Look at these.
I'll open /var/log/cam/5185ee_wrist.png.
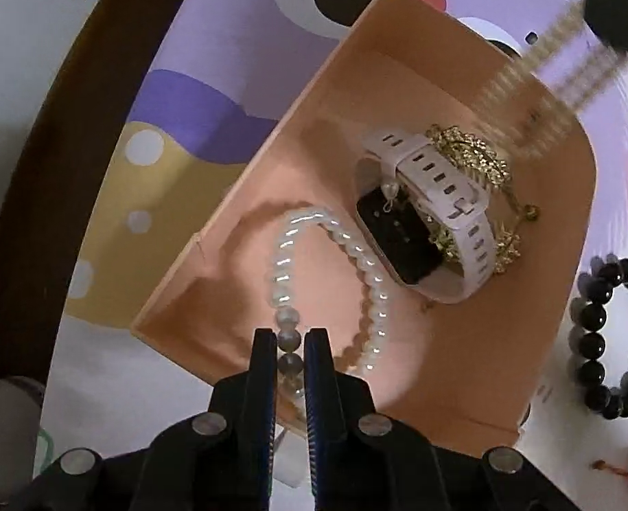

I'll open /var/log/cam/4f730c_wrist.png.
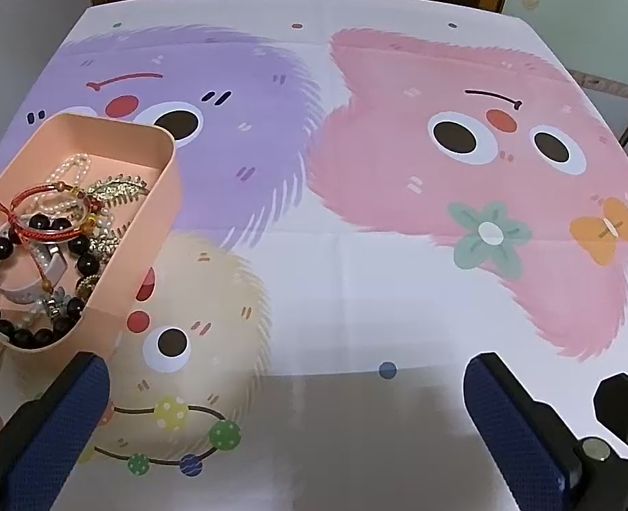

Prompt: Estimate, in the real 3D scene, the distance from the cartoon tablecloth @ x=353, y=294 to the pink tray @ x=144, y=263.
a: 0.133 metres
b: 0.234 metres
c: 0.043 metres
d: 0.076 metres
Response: a: 0.133 metres

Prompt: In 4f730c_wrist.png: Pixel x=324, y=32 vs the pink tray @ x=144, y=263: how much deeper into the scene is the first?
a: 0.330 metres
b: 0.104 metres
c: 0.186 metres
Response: c: 0.186 metres

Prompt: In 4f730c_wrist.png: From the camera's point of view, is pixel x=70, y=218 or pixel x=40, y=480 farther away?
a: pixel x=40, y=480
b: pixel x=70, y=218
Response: b: pixel x=70, y=218

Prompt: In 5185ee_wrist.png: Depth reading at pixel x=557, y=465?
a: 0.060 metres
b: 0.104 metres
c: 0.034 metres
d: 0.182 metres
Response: d: 0.182 metres

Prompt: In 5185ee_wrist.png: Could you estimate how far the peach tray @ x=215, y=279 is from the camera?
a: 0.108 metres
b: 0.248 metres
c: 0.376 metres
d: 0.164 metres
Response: d: 0.164 metres

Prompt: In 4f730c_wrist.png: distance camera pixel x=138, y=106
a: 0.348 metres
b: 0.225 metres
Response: a: 0.348 metres

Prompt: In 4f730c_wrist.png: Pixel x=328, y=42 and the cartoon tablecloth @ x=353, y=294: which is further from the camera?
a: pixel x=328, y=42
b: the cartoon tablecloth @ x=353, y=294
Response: a: pixel x=328, y=42

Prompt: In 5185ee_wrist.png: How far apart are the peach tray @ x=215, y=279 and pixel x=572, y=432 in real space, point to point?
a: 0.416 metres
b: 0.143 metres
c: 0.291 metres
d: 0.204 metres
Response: d: 0.204 metres

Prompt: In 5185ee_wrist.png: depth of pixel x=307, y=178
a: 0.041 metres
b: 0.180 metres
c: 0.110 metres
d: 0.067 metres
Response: b: 0.180 metres

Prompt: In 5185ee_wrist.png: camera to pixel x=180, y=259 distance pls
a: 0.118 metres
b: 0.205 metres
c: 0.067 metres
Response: a: 0.118 metres

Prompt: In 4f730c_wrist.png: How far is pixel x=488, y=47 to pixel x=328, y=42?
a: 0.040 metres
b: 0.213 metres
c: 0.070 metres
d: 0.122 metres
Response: b: 0.213 metres

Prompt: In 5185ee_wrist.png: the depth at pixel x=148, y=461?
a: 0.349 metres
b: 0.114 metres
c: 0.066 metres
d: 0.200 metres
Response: c: 0.066 metres

